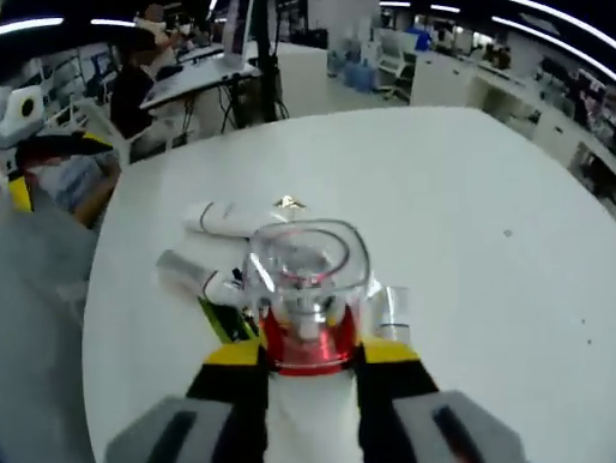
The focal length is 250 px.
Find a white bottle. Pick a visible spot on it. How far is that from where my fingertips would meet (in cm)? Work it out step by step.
Where the fingertips would meet: pixel (335, 330), depth: about 12.8 cm
White bottle: pixel (218, 217), depth: about 28.4 cm
Ahead = object depth - fingertip depth = 28.4 - 12.8 = 15.6 cm
Right of the fingertips: about -12.5 cm
Down from the fingertips: about -6.7 cm
Distance = sqrt(ahead^2 + right^2 + down^2) = sqrt(15.6^2 + (-12.5)^2 + (-6.7)^2) = 21.1 cm
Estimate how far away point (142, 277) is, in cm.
25.4
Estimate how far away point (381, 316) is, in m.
0.204
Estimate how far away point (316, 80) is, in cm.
175.2
